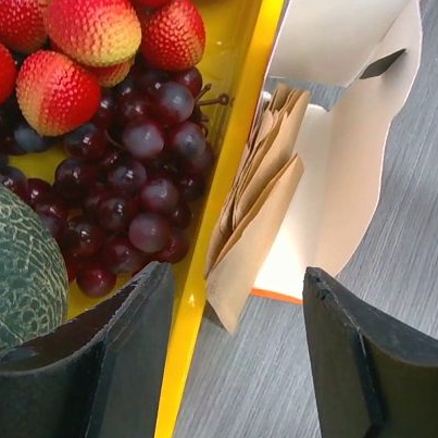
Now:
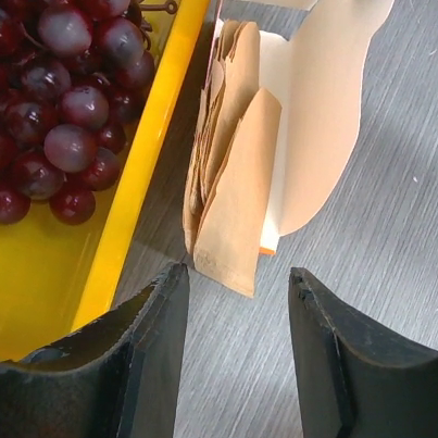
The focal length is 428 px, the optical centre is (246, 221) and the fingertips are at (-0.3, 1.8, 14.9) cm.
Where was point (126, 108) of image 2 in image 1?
[190, 189]
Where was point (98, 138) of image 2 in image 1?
[170, 220]
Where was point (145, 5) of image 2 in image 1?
[202, 101]
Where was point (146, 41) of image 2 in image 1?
[204, 131]
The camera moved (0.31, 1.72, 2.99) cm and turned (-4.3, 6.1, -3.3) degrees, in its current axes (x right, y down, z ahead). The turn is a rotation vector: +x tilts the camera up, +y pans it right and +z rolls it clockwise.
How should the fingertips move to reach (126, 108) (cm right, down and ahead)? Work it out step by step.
Match in image 1: (190, 189)
Lens distortion: small
Without the rotation = (190, 189) rotated by (4.3, -6.1, 3.3) degrees = (145, 151)
Shift in y = 151 − 108 = 43 px
Pixels from centre = 151 − 221 = -70 px
Depth = (focal length × move down − pixels from centre × move ahead) ÷ shift = (428 × 1.72 − (-70) × 2.99) ÷ 43 = (736.16 − (-209.3)) ÷ 43 = 945.46 ÷ 43 = 22.0 cm
Right of the camera = (x − centre x) × depth ÷ focal length = (126 − 246) × 22.0 ÷ 428 = -6.2 cm
Down from the camera = (y − centre y) × depth ÷ focal length = (108 − 221) × 22.0 ÷ 428 = -5.8 cm
Offset = (right, down, depth) − fingertips = (-6.2, -5.8, 22.0) − (-0.3, 1.8, 14.9) = (-5.9, -7.6, 7.1) cm
Is that point where the fingertips would close? no
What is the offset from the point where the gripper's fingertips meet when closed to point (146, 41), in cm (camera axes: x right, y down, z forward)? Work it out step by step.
Match in image 1: (204, 131)
Lens distortion: small
Without the rotation = (204, 131) rotated by (4.3, -6.1, 3.3) degrees = (162, 91)
Shift in y = 91 − 41 = 50 px
Pixels from centre = 91 − 221 = -130 px
Depth = (focal length × move down − pixels from centre × move ahead) ÷ shift = (428 × 1.72 − (-130) × 2.99) ÷ 50 = (736.16 − (-388.7)) ÷ 50 = 1124.86 ÷ 50 = 22.5 cm
Right of the camera = (x − centre x) × depth ÷ focal length = (146 − 246) × 22.5 ÷ 428 = -5.3 cm
Down from the camera = (y − centre y) × depth ÷ focal length = (41 − 221) × 22.5 ÷ 428 = -9.5 cm
Offset = (right, down, depth) − fingertips = (-5.3, -9.5, 22.5) − (-0.3, 1.8, 14.9) = (-5.0, -11.3, 7.6) cm
Is that point where the fingertips would close? no
